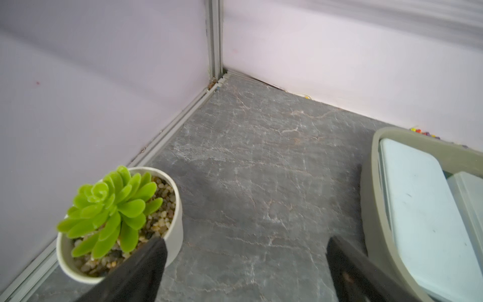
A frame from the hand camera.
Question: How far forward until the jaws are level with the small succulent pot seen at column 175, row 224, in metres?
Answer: 0.043 m.

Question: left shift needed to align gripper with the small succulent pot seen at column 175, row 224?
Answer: Yes.

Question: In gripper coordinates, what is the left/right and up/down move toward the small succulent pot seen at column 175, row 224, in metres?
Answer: Left: 0.060 m, down: 0.035 m.

